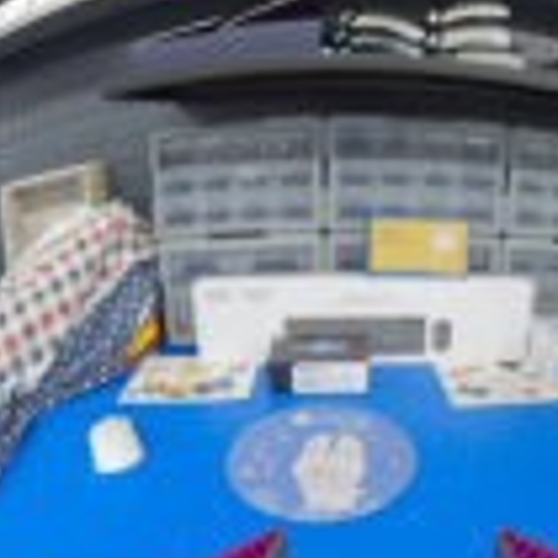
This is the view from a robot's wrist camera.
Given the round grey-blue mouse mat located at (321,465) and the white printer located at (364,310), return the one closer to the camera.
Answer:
round grey-blue mouse mat
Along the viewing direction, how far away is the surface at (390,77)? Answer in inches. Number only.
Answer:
24.2
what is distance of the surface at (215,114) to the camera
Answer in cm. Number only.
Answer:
87.1
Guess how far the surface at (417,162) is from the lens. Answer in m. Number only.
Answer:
0.685
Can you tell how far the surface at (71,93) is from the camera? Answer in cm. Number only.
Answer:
89.3
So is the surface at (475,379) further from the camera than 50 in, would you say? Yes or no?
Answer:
No.
